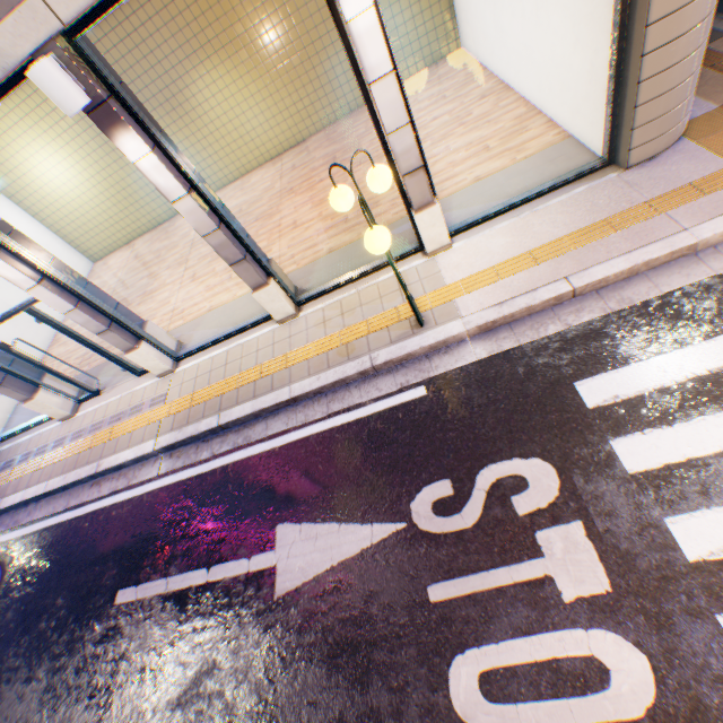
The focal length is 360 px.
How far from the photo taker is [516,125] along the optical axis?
271 inches

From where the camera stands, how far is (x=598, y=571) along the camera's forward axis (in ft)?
10.3

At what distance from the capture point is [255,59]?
9445 mm

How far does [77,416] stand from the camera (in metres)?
7.96

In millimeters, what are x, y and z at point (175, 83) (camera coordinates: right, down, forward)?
(-4940, -7402, 9609)

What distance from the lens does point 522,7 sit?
19.6 feet

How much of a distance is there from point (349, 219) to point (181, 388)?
4778mm

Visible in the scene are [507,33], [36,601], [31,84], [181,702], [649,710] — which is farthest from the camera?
[31,84]

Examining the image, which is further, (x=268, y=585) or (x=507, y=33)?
(x=507, y=33)

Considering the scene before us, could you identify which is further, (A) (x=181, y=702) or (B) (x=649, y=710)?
(A) (x=181, y=702)

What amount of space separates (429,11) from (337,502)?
38.6ft

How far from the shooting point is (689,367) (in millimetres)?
3691

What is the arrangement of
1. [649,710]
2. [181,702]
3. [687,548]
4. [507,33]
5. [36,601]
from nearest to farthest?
[649,710] → [687,548] → [181,702] → [36,601] → [507,33]

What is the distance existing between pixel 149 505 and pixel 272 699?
3527mm

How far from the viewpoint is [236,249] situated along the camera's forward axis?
540 cm

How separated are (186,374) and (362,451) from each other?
4205 mm

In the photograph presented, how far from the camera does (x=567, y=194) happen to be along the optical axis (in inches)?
212

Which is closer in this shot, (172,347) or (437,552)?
(437,552)

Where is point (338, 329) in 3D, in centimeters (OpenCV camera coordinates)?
(-38, -53, 591)

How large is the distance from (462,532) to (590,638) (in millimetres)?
1245

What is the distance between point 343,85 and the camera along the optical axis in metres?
10.1

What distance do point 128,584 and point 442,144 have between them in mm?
9651

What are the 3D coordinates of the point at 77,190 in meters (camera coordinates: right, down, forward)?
(-8.90, -5.36, 11.32)
